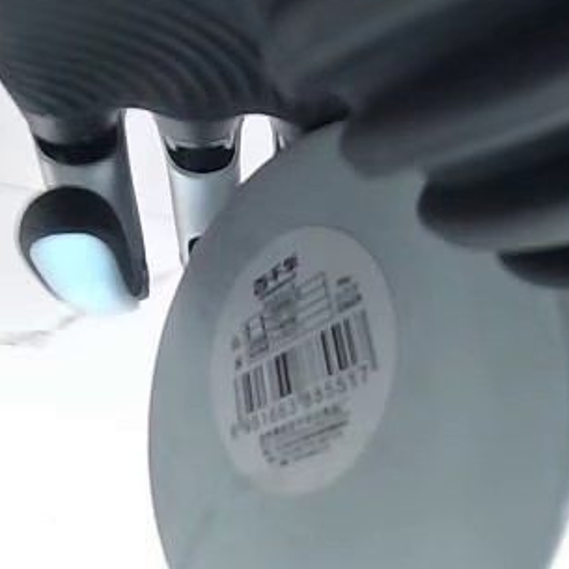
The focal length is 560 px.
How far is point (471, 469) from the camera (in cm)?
6.9
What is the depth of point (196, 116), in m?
0.10
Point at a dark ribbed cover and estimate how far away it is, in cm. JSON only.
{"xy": [538, 47], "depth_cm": 4.8}
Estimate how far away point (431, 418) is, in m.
0.07
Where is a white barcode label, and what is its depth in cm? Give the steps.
Location: (305, 355)
Edges: (271, 489), (336, 232)
Apparent span = √((336 − 271)² + (489 − 232)²) = 265 px
True span ≈ 4.4 cm
Distance = focal length × true span ÷ apparent span = 560 × 4.4 ÷ 265 = 9.3 cm
